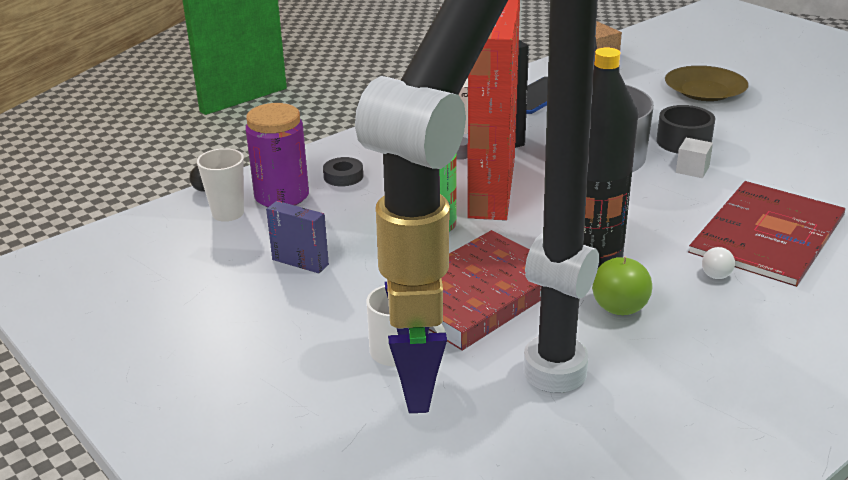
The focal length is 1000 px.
distance camera to the box @ (493, 119) = 5 ft.
distance camera to the ball @ (718, 263) = 4 ft.
distance camera to the point at (825, 474) = 3 ft.
distance camera to the book @ (770, 231) = 5 ft.
distance camera to the cube @ (694, 157) = 5 ft.
distance camera to the point at (548, 239) = 3 ft.
range the point at (111, 309) to the cube @ (694, 157) = 3 ft.
